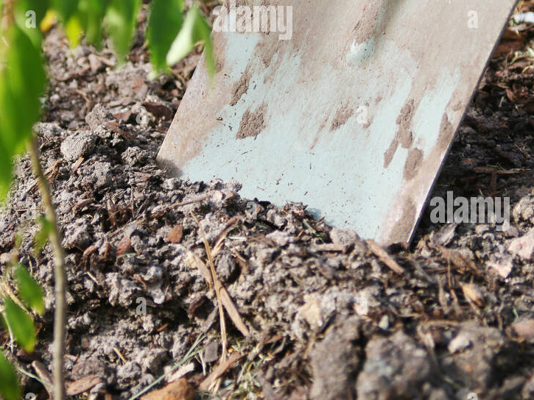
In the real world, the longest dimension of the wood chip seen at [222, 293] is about 6.4 centimeters.
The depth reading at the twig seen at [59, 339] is 59.8 centimeters.
